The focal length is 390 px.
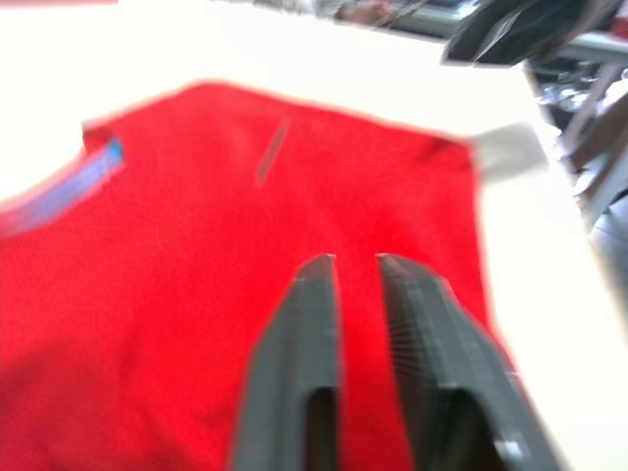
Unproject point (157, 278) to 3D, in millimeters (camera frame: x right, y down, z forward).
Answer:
(-63, 17, 154)

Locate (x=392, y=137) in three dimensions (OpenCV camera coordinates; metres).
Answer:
(0.056, -0.069, 0.276)

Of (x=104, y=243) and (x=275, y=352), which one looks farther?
(x=104, y=243)

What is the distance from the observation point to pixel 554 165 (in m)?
0.273

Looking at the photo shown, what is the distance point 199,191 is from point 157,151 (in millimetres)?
61

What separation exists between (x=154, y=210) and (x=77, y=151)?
0.310 feet

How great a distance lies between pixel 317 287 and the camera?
0.243 ft

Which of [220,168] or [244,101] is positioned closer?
[220,168]

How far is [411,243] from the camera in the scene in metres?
0.181

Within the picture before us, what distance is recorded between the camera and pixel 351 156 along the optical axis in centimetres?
25.2

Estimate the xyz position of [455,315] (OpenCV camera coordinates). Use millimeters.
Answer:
(25, 15, 69)

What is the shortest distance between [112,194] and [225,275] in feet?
0.292

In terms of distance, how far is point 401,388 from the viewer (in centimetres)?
7.3

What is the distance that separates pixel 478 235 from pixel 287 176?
0.107 metres

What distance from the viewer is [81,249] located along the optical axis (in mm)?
162

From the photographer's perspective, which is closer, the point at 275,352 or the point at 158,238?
the point at 275,352

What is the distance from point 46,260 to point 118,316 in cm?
4.7

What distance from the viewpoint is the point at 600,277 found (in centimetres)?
18.8

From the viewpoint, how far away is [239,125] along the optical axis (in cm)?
26.1

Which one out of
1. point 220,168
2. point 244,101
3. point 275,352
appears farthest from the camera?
point 244,101

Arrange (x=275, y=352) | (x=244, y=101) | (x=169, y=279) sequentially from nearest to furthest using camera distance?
1. (x=275, y=352)
2. (x=169, y=279)
3. (x=244, y=101)

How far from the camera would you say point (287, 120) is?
0.907 feet

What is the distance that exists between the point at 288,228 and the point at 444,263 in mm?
73
